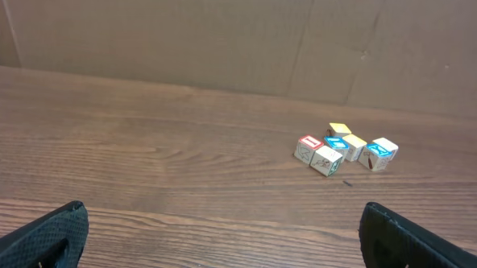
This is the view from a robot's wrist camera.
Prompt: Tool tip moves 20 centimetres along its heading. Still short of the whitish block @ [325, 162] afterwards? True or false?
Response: true

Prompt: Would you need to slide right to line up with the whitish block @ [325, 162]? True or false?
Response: true

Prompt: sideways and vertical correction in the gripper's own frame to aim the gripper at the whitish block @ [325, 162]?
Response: right: 15.3 centimetres; down: 14.5 centimetres

